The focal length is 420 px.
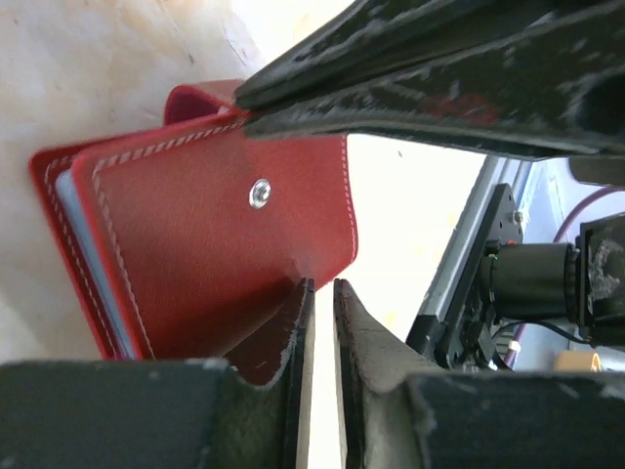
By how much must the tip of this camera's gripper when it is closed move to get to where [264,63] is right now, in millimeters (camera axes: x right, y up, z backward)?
(-23, 88, -20)

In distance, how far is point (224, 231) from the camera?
117 millimetres

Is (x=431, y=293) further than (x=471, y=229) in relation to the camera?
No

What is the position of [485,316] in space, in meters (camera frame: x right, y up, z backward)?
(0.130, -0.061, -0.313)

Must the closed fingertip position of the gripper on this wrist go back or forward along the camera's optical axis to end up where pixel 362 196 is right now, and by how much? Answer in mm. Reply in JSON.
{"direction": "forward", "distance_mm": 71}

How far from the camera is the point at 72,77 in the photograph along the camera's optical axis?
0.379ft

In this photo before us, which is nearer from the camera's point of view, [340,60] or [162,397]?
[162,397]

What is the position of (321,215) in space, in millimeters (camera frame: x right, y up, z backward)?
(3, 7, -151)

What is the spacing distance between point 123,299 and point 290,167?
0.064 m

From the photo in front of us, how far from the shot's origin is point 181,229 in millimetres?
105

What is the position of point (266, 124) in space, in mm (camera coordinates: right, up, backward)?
(-11, 25, -97)

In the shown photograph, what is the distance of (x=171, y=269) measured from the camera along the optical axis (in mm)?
104

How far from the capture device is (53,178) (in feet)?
0.329

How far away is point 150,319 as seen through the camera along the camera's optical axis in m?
0.101

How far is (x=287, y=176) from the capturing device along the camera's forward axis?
0.441ft

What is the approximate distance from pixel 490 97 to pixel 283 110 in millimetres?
46

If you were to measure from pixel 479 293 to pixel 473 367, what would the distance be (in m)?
0.056

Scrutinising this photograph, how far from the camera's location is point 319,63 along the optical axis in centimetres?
8.0

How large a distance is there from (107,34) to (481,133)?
112 mm

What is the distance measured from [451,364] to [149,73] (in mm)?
120

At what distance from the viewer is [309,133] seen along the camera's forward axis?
0.093 meters

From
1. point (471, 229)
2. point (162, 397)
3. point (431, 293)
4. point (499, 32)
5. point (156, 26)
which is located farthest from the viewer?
point (471, 229)

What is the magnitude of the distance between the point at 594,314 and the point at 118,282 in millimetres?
281

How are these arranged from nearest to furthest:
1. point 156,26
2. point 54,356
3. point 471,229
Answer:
point 54,356 → point 156,26 → point 471,229

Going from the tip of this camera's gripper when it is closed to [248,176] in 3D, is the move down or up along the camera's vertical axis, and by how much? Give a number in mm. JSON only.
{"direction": "up", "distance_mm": 36}

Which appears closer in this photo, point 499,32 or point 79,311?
point 499,32

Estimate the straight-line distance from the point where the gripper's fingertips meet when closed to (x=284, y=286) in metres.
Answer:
0.015
